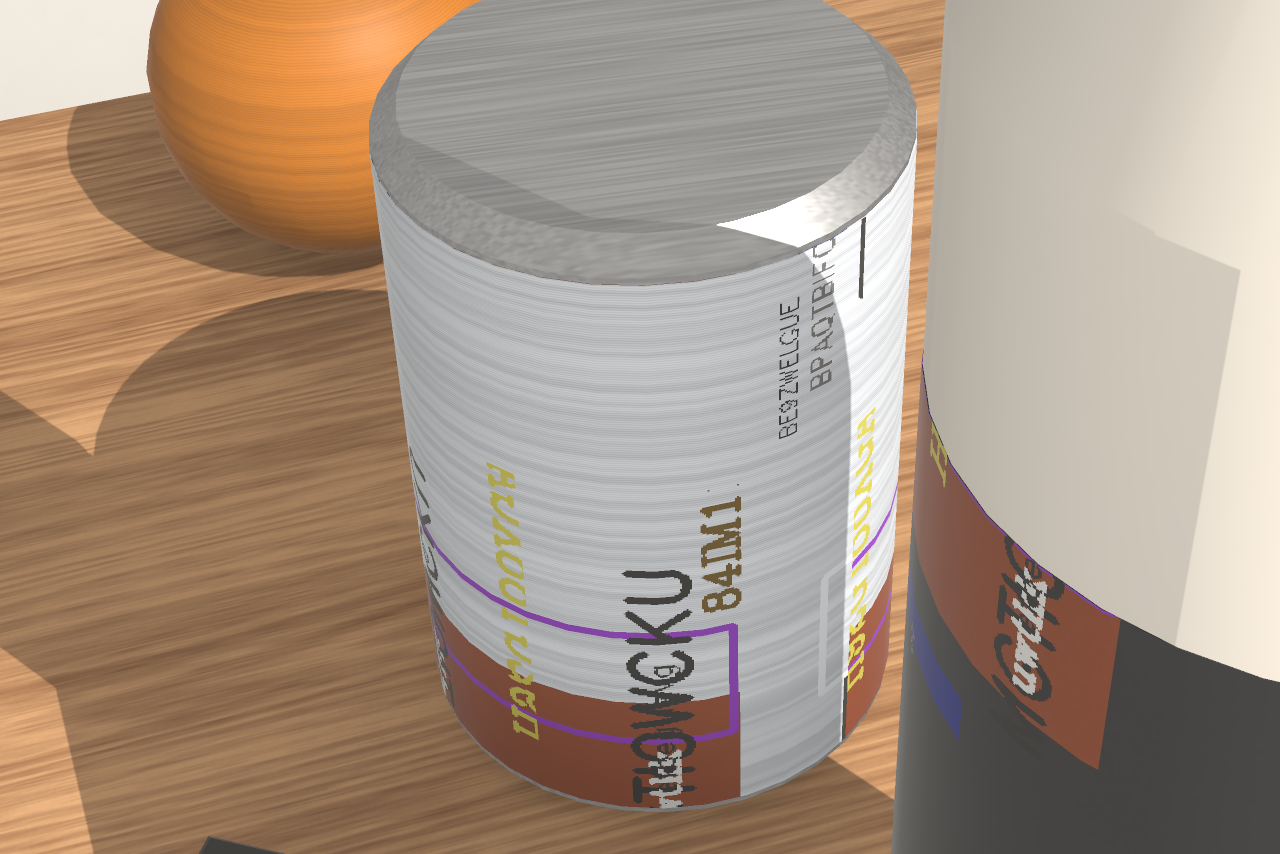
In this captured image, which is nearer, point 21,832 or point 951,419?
point 951,419

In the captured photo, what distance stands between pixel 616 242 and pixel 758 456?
4.0cm

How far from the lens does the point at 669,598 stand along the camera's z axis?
320 mm

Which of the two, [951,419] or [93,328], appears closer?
[951,419]

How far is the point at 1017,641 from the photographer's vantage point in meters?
0.189

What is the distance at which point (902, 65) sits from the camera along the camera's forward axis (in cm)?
51.3

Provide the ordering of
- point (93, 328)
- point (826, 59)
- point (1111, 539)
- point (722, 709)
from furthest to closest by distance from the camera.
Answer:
point (93, 328), point (722, 709), point (826, 59), point (1111, 539)

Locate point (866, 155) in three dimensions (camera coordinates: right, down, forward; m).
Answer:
(0.029, -0.035, 0.295)

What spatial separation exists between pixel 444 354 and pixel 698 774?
0.265ft

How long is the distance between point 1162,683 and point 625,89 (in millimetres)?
152

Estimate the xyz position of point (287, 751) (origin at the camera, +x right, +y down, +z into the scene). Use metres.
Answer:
(-0.056, 0.052, 0.367)

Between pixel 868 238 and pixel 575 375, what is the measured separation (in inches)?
1.64

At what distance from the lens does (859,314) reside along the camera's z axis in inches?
11.94

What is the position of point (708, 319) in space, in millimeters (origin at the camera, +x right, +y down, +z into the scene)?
(9, -13, 288)

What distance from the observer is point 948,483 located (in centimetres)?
19.2

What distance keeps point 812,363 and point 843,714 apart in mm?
76

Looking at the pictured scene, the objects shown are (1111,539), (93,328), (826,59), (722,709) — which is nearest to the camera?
(1111,539)

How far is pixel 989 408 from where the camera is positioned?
180mm

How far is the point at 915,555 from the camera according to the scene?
0.690ft

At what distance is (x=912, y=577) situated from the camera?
0.701 ft

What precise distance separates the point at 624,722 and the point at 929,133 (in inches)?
7.82

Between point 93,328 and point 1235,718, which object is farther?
point 93,328

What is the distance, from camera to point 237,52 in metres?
0.422
